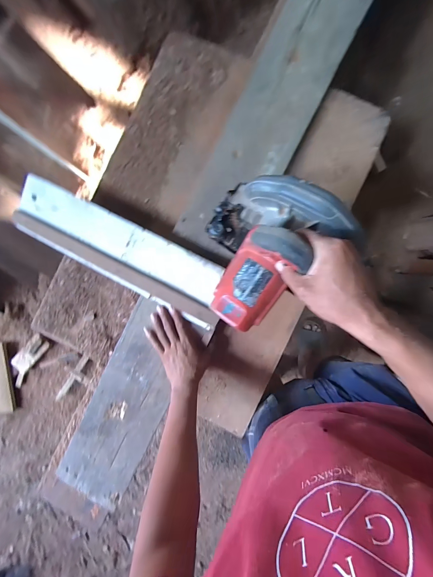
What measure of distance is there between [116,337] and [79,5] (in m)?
0.973

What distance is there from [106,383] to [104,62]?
38.58 inches

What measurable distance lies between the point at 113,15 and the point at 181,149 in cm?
56.1

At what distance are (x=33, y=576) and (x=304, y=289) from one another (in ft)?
6.692

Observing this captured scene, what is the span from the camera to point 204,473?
4.340 ft

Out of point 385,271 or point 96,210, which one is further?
point 385,271

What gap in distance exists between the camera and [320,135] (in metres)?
0.670

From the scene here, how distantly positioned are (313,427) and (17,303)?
1424 millimetres

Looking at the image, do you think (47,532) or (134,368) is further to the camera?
(47,532)

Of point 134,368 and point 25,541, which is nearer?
point 134,368

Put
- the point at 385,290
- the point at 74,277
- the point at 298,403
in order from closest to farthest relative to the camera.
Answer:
the point at 298,403, the point at 74,277, the point at 385,290

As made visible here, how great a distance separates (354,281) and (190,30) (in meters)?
1.149

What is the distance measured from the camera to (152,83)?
720 millimetres

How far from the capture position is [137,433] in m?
0.658

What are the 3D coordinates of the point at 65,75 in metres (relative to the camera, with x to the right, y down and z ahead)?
(-0.501, -0.706, 0.881)

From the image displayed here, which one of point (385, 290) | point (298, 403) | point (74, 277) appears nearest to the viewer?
point (298, 403)

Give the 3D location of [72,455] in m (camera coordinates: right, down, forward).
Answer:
(-0.362, 0.421, 0.670)

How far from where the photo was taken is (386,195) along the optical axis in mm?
1290

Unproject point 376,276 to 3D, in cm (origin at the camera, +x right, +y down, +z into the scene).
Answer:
(76.3, -5.6, 126.7)

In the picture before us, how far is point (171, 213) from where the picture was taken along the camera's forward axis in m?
0.694

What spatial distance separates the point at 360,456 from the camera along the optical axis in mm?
283

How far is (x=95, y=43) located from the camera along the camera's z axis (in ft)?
2.694

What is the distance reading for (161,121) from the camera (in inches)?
27.87
